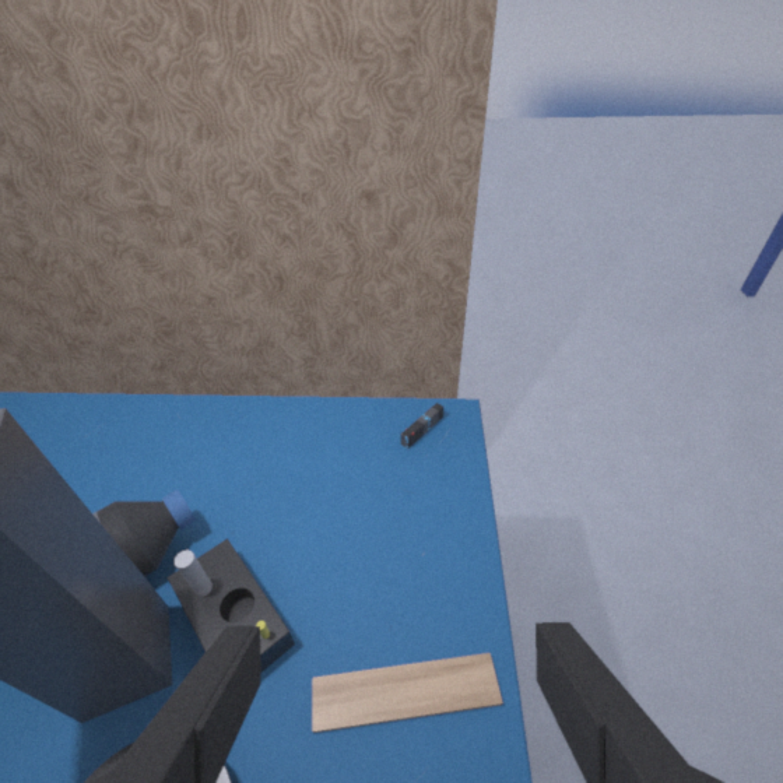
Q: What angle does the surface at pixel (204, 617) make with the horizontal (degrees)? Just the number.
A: 0
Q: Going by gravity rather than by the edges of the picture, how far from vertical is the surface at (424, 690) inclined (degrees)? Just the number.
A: 90
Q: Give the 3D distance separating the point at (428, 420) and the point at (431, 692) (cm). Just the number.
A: 23.5
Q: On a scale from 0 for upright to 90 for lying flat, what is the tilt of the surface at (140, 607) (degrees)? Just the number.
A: 0
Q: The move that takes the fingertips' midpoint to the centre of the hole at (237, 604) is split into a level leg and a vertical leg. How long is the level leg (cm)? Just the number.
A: 15.0
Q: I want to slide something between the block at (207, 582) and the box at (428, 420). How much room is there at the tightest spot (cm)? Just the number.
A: 18.0
